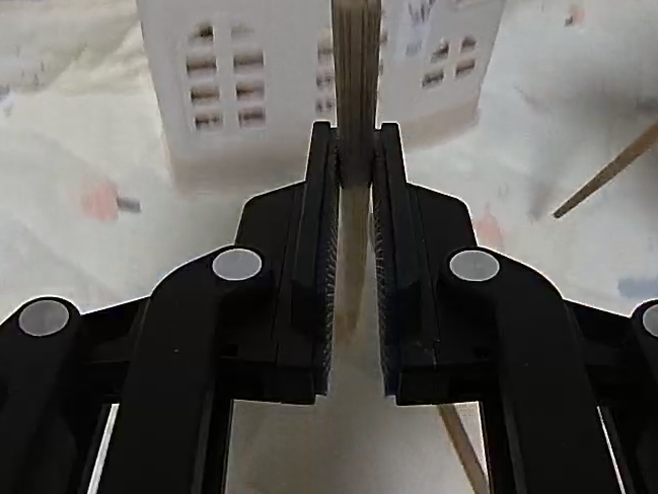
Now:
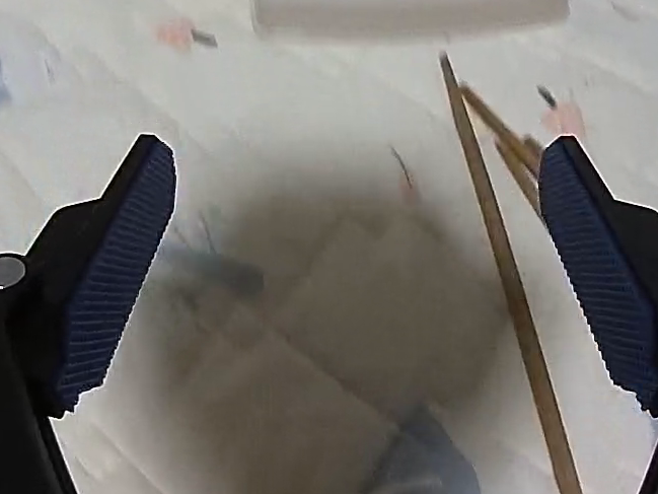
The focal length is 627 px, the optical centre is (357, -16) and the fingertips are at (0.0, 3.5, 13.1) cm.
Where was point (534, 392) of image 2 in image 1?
[474, 489]
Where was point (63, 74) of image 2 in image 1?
[4, 256]
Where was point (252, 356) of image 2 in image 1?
out of view
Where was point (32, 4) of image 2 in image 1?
out of view
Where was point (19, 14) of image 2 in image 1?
out of view
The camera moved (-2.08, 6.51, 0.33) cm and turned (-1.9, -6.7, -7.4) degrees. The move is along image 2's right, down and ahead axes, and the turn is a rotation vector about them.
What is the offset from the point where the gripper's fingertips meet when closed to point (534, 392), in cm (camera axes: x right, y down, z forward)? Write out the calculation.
In image 1: (474, 489)
Lens distortion: too large to triangulate
Estimated depth ≈ 19.1 cm
Right of the camera ≈ 6.6 cm
Down from the camera ≈ 15.3 cm
Offset = (right, down, depth) - fingertips = (6.6, 15.3, 19.1) - (0.0, 3.5, 13.1) = (6.6, 11.8, 6.0) cm
Between the fingers? no
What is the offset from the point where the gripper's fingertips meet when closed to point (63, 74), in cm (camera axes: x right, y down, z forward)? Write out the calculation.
In image 1: (4, 256)
Lens distortion: too large to triangulate
Estimated depth ≈ 28.9 cm
Right of the camera ≈ -14.8 cm
Down from the camera ≈ 4.6 cm
Offset = (right, down, depth) - fingertips = (-14.8, 4.6, 28.9) - (0.0, 3.5, 13.1) = (-14.8, 1.1, 15.8) cm
Between the fingers? no
